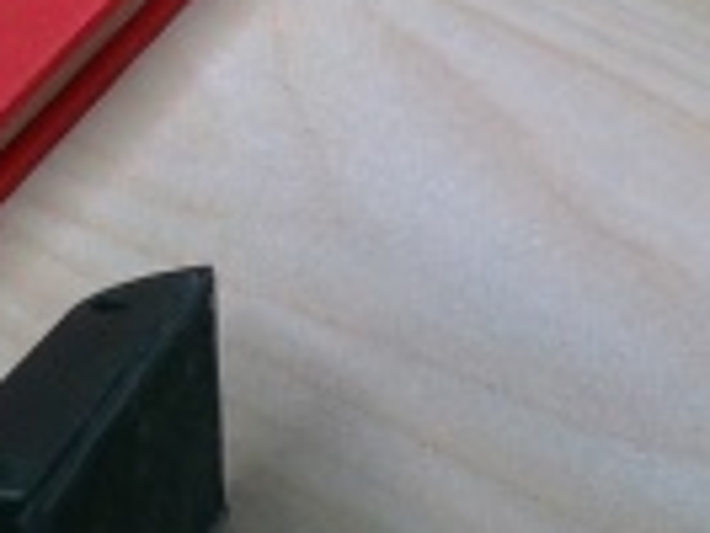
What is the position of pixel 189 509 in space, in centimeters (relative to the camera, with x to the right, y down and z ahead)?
(-1.2, 1.8, 8.6)

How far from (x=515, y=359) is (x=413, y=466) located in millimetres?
14

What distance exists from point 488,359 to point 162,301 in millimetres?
38

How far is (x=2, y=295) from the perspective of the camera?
120 mm

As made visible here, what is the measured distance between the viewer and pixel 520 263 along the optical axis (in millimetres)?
117

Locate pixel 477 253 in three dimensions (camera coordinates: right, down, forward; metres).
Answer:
(0.013, -0.001, 0.118)

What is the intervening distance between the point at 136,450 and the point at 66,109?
65mm

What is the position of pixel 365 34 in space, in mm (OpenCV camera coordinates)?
(2, -27, 134)

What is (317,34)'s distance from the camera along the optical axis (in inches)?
5.28

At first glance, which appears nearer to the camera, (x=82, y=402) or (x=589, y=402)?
(x=82, y=402)

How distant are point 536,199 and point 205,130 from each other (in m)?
0.04

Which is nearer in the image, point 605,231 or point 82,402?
point 82,402

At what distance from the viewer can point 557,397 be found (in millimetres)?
109

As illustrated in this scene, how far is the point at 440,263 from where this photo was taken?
117 mm

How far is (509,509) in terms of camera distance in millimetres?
104

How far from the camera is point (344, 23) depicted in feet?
0.44

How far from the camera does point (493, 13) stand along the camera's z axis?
13.4cm

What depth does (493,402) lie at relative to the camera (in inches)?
4.30

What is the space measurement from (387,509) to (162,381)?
0.112 ft

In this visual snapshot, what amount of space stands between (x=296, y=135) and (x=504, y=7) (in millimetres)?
29
